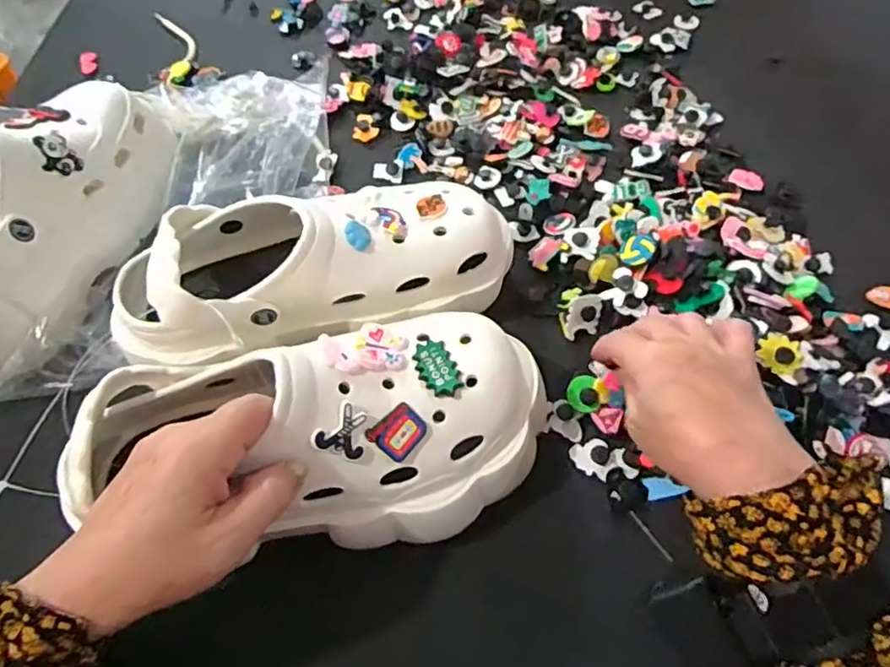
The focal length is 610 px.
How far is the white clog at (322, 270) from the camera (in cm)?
41.2
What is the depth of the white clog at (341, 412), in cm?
33.8
